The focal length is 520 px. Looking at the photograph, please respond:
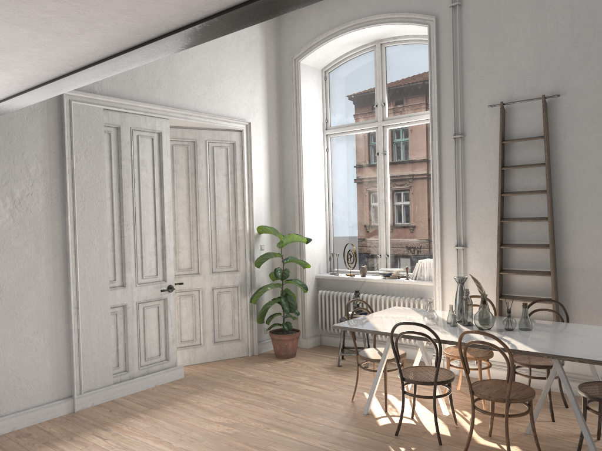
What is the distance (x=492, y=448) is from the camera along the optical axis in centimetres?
378

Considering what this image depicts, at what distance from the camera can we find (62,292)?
469cm

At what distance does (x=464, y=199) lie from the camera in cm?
544

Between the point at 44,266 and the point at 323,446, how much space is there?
111 inches

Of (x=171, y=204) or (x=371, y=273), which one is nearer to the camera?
(x=171, y=204)

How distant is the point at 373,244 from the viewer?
675 cm

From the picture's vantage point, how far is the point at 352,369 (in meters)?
5.85

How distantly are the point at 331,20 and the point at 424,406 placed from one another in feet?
15.0

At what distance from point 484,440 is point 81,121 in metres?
4.38

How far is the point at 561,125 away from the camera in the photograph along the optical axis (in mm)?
4824

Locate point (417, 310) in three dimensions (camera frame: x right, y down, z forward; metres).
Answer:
(1.12, 0.78, 5.04)

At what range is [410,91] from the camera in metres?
6.34

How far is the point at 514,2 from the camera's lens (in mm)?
5054

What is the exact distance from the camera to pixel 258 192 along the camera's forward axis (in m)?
6.66

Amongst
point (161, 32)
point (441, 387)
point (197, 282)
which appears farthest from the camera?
point (197, 282)

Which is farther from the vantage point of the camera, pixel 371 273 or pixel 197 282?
pixel 371 273

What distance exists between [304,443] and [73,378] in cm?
224

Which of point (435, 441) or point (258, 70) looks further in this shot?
point (258, 70)

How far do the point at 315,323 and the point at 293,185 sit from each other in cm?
186

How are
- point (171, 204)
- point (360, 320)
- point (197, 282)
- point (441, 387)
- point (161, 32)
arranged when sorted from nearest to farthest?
1. point (161, 32)
2. point (360, 320)
3. point (441, 387)
4. point (171, 204)
5. point (197, 282)

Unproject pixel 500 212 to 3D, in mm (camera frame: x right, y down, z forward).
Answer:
(1948, -173, 5103)

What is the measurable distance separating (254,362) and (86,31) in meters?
4.83

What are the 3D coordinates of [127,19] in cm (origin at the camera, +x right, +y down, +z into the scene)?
(-65, -78, 194)
